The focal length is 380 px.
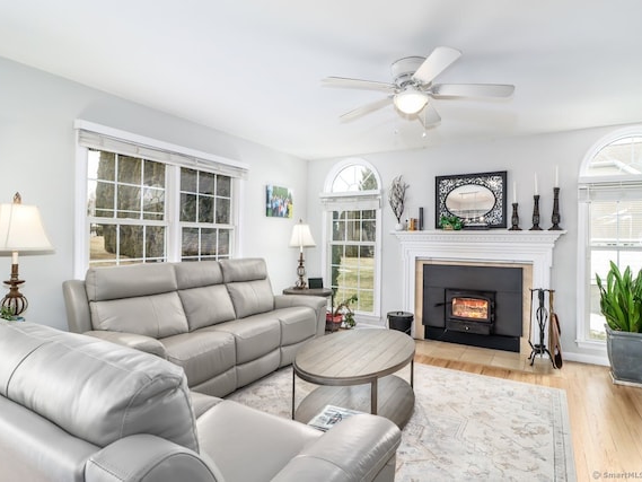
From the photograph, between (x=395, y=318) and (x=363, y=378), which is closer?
(x=363, y=378)

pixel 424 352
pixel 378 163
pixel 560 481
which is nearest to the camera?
pixel 560 481

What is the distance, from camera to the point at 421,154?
4.87 meters

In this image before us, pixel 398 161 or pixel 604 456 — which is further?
pixel 398 161

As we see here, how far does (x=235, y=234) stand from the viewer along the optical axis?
181 inches

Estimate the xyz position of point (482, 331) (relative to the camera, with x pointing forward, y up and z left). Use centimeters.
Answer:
(439, -107, -191)

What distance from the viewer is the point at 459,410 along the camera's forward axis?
2811mm

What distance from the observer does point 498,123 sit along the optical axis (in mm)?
3823

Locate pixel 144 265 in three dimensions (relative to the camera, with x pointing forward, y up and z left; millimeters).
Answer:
(3259, -212, 1502)

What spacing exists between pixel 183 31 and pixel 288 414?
2621 mm

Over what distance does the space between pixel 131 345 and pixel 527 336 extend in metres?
3.97

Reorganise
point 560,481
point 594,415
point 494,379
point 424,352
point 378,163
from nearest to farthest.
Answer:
point 560,481
point 594,415
point 494,379
point 424,352
point 378,163

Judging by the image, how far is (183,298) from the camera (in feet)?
11.1

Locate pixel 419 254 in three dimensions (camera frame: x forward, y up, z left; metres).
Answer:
(4.79, -0.17, -1.27)

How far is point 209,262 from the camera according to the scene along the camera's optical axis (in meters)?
3.81

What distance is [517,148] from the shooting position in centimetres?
428

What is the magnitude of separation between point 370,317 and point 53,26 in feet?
14.4

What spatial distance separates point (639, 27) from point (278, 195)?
394 cm

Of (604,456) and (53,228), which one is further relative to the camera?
(53,228)

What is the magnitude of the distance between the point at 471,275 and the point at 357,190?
76.2 inches

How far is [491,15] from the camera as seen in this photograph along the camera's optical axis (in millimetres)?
1987

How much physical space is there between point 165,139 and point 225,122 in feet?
2.09

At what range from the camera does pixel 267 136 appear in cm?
448
